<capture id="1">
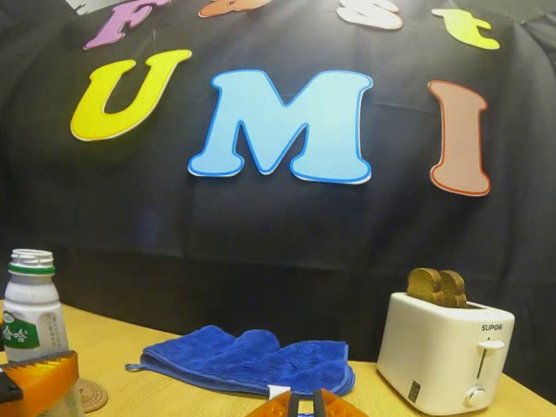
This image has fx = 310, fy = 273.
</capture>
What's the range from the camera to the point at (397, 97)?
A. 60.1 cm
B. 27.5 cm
A
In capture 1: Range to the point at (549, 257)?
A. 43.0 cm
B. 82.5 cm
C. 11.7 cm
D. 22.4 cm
A
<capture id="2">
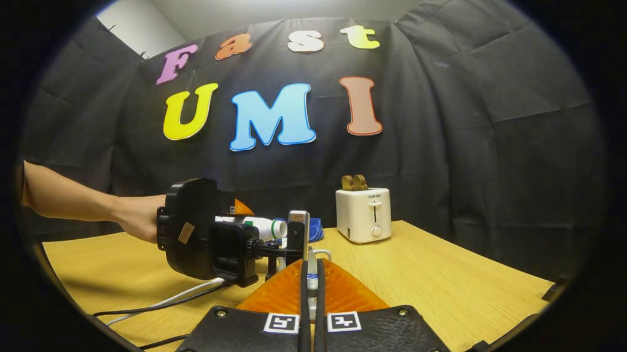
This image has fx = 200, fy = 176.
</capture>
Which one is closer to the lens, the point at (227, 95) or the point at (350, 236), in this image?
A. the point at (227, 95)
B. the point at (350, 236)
B
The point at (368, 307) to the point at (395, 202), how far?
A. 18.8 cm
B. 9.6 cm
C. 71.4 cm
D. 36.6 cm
C
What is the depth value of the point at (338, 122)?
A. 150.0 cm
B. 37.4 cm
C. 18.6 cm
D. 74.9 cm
D
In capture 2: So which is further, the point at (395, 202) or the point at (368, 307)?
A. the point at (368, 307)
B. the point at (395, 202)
B
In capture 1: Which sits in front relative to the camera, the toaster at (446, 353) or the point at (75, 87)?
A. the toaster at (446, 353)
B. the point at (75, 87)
A
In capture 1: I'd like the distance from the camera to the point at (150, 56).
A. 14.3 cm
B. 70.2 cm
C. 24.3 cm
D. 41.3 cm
B
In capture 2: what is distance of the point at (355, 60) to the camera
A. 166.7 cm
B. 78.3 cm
B
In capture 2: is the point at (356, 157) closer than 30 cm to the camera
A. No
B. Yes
A
